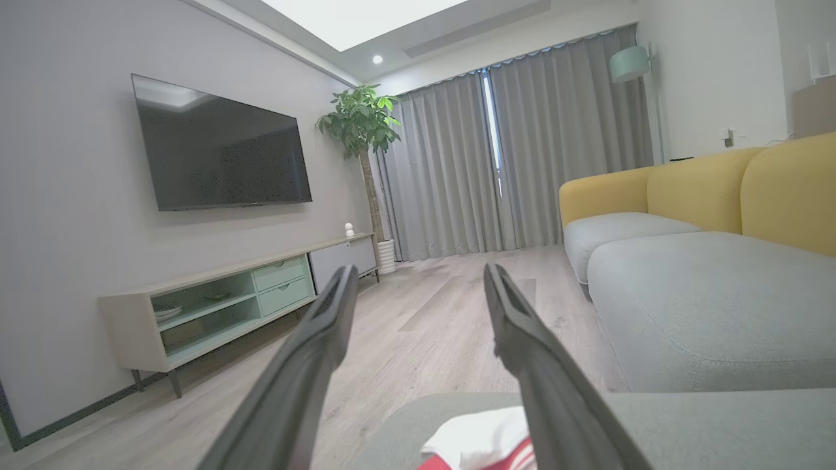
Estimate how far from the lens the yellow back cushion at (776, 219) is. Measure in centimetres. It's 106.9 centimetres away.
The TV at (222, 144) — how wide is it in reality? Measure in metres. It's about 0.722 metres across.
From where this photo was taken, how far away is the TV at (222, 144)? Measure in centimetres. Around 201.6 centimetres.
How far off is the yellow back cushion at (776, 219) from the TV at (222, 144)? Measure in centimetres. Around 275.3 centimetres, point to point.
